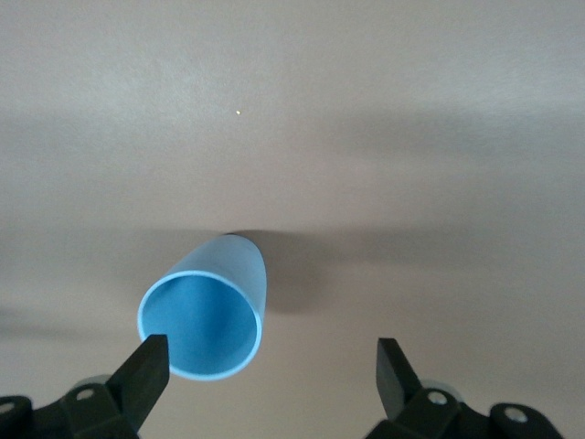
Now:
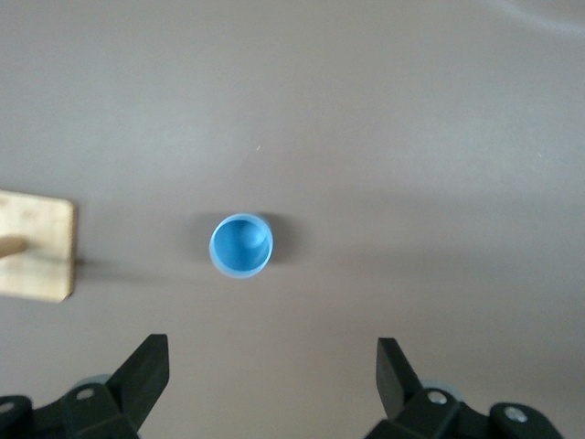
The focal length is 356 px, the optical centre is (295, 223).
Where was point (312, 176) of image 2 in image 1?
[341, 163]
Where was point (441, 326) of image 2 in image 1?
[555, 407]
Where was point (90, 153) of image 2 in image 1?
out of view
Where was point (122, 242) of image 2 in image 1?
[23, 280]
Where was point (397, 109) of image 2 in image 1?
[518, 22]
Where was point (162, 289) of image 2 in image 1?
[99, 349]
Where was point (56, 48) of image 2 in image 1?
out of view
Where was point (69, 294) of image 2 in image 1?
out of view
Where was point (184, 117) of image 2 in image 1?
[93, 56]
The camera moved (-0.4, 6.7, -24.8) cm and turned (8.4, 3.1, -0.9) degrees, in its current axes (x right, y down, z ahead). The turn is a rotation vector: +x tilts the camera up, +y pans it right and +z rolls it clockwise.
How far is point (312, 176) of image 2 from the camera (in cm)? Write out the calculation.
Match in image 1: (341, 163)
Lens distortion: small
With the camera's turn undone = (341, 163) rotated by (-8.4, -3.1, 0.9) degrees = (322, 217)
Parallax in y = 217 - 176 = 41 px
Pixels from centre = 217 - 223 = -6 px
Depth = (focal length · move down - pixels from centre · move ahead) / parallax = (356 · 6.7 - (-6) · (-24.8)) / 41 = (2385.2 - 148.8) / 41 = 2236.4 / 41 = 54.5 cm
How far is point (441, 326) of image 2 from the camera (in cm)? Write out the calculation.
Match in image 1: (555, 407)
Lens distortion: small
With the camera's turn undone = (555, 407) rotated by (-8.4, -3.1, 0.9) degrees = (545, 474)
Parallax in y = 474 - 326 = 148 px
Pixels from centre = 474 - 223 = 251 px
Depth = (focal length · move down - pixels from centre · move ahead) / parallax = (356 · 6.7 - 251 · (-24.8)) / 148 = (2385.2 - (-6224.8)) / 148 = 8610 / 148 = 58.2 cm
